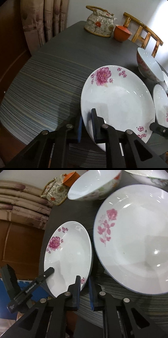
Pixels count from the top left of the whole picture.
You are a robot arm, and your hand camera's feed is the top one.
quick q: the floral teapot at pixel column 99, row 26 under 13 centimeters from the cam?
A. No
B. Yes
A
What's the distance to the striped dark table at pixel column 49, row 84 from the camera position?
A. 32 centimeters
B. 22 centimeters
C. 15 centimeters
C
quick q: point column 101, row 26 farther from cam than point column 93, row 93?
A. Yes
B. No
A
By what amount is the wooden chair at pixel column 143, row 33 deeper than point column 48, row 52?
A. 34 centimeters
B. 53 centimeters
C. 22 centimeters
C
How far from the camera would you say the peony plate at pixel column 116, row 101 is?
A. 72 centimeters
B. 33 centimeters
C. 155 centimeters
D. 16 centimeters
D
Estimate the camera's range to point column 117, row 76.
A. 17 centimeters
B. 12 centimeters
A
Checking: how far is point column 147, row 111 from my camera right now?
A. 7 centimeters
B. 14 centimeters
B
